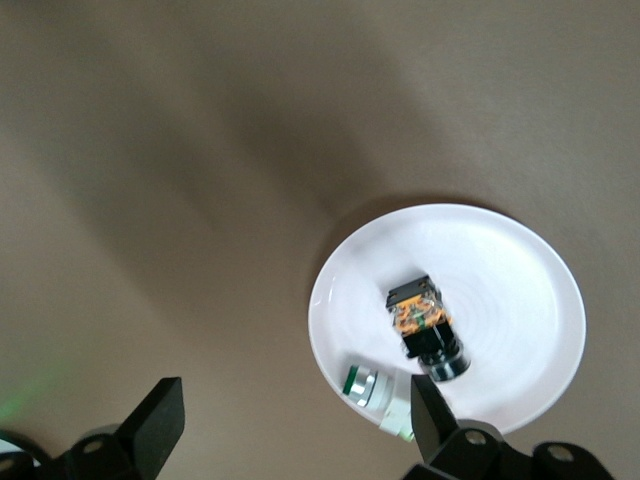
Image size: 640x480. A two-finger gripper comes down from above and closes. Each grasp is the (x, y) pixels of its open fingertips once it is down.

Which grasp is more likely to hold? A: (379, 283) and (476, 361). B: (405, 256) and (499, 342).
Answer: A

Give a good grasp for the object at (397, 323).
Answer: [[388, 338], [468, 312]]

